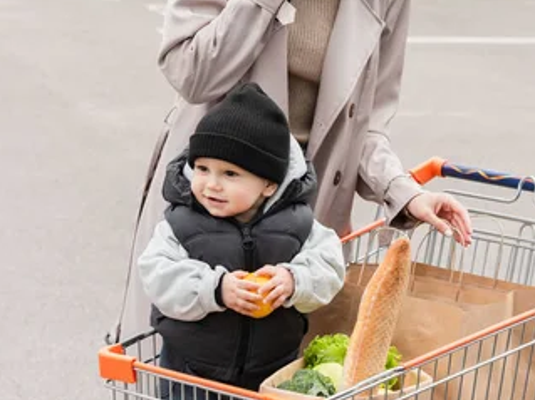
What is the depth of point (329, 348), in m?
2.82
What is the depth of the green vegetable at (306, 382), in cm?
264.6
